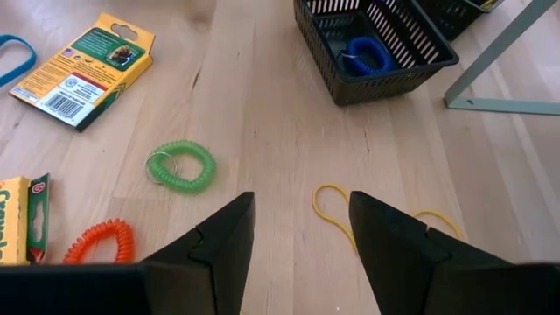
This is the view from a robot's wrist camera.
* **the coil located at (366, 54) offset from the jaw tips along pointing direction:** 22.8 cm.
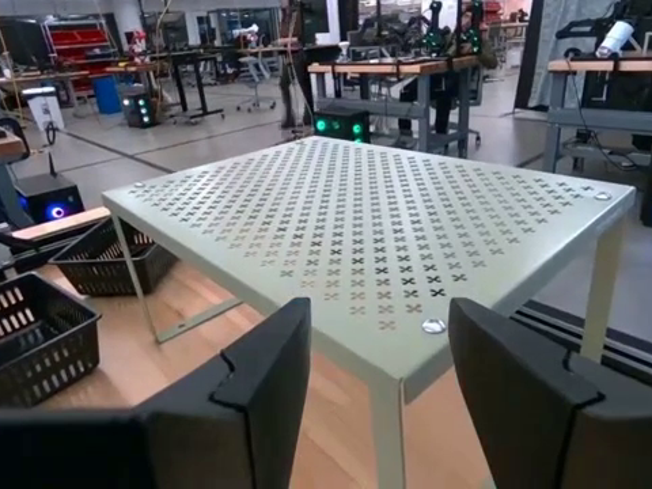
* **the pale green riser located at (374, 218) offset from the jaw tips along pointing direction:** 16.0 cm.
